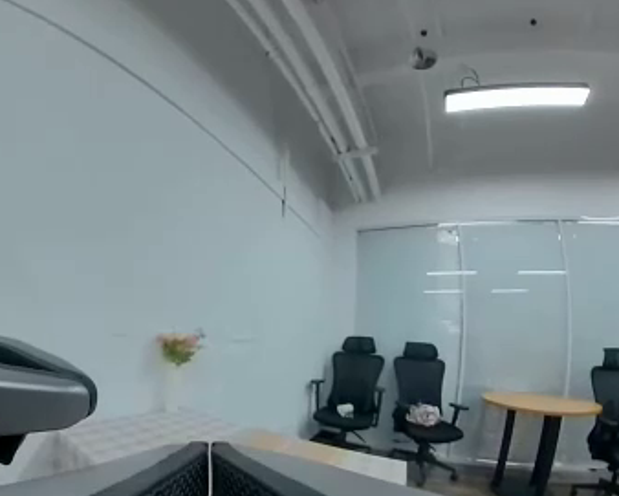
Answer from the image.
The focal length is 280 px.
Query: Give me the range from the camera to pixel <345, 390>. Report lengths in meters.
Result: 2.56m
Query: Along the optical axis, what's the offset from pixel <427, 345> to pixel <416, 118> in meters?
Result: 0.49m
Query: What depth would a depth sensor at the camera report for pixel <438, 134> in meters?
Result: 3.19m
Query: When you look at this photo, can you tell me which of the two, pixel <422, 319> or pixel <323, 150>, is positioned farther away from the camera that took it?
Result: pixel <323, 150>
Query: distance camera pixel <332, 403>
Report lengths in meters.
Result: 2.52m
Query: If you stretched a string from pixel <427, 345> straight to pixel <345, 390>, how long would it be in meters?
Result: 0.90m
